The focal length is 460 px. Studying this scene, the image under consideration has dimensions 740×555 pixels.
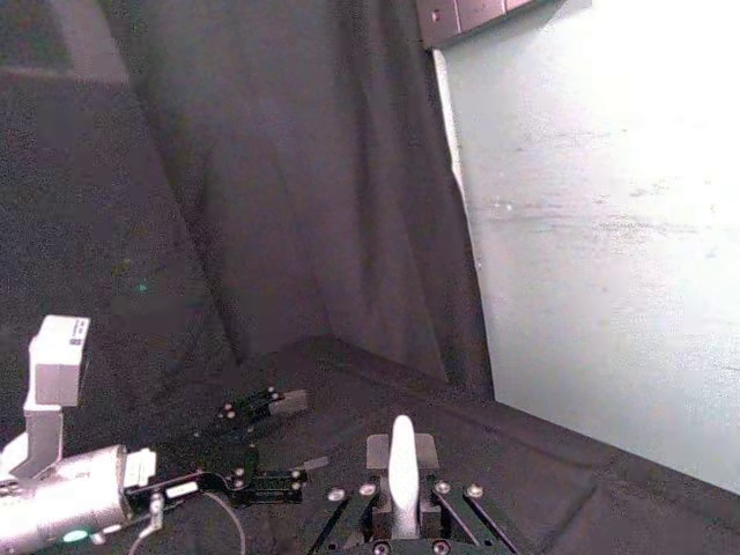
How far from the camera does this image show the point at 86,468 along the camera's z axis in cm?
32.9

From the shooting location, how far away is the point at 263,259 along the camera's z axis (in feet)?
2.691

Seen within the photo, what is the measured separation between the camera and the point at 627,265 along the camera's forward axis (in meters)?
0.680

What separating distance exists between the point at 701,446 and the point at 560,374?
23.0 cm

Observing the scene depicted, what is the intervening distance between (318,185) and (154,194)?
275 mm

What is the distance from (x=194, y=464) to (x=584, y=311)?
2.128ft

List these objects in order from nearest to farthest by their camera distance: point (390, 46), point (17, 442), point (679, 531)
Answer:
1. point (17, 442)
2. point (679, 531)
3. point (390, 46)

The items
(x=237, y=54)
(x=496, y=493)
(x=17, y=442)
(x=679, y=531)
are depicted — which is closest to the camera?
(x=17, y=442)

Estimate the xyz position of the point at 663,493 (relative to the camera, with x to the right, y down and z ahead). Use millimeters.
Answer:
(244, 179, 374)

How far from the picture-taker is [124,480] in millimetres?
337

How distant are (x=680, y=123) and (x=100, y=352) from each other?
2.901 ft

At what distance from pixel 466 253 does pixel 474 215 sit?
0.254 ft

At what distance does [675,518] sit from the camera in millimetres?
352

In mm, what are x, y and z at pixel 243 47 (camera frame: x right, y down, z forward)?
(-204, -374, 735)

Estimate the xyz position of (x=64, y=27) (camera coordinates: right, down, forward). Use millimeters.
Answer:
(-422, -348, 625)

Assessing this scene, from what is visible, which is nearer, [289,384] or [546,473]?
[546,473]

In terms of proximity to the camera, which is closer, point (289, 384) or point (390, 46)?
point (289, 384)

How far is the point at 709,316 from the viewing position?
2.013ft

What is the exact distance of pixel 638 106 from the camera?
0.599 metres

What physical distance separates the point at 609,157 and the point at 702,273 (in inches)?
7.88

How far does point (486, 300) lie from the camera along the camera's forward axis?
0.928 m

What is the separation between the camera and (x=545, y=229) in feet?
2.528
